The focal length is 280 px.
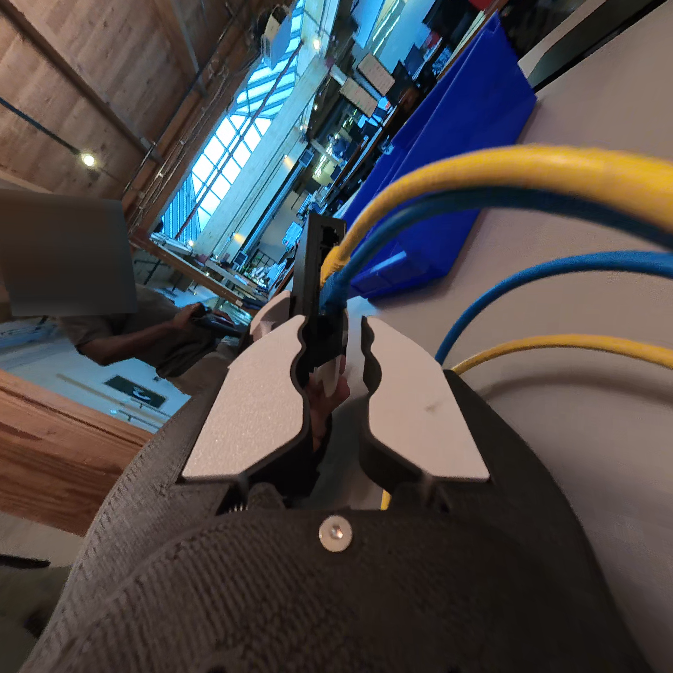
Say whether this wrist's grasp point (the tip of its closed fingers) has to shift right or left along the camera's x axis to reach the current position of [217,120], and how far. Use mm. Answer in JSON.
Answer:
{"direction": "left", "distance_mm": 1912}

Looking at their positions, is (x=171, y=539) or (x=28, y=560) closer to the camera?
(x=171, y=539)

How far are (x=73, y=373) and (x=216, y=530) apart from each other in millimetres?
5058

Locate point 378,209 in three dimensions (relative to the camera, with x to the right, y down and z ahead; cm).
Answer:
(1.4, -4.2, 9.2)

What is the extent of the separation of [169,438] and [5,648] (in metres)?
0.313

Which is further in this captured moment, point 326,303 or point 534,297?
point 534,297

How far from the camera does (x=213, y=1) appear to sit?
3785 millimetres

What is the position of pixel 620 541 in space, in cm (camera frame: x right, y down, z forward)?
(9.6, 6.9, 9.6)

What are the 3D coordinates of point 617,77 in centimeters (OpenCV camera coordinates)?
(23.7, -21.8, 23.7)

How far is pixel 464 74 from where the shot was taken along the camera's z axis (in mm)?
283

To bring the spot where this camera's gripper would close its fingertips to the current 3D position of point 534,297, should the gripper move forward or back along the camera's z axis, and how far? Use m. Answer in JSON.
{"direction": "forward", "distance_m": 0.039}

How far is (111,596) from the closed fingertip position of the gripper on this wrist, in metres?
0.117

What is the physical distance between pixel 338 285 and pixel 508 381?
0.117 m

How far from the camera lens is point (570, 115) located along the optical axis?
0.265 m

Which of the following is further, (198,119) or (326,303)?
(198,119)

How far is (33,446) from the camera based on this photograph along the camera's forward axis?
0.562 metres

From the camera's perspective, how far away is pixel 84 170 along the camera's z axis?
3.596 m

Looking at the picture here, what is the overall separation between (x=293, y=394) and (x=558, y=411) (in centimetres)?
12.9

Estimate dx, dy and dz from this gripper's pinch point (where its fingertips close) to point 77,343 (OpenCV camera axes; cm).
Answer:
(-89.8, 3.3, 83.6)

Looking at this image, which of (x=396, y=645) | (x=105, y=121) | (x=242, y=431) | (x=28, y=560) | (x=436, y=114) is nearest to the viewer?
(x=396, y=645)

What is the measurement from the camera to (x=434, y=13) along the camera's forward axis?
9.920ft

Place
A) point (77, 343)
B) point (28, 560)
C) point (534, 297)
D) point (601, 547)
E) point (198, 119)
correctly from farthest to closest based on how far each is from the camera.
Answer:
point (198, 119), point (77, 343), point (28, 560), point (534, 297), point (601, 547)

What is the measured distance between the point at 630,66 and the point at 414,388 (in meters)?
0.354

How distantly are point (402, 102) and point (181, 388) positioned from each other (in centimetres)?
326.6

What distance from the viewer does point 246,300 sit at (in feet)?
11.166

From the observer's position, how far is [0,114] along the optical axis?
96.56 inches

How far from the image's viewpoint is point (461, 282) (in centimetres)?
26.2
